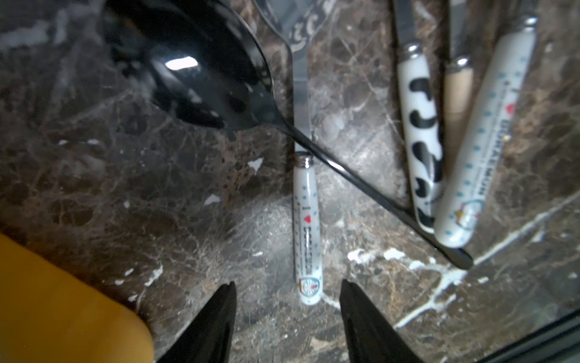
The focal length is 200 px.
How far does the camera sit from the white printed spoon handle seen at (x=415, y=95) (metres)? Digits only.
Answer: 0.085
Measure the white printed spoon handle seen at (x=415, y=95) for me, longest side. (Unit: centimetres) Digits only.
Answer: 7.3
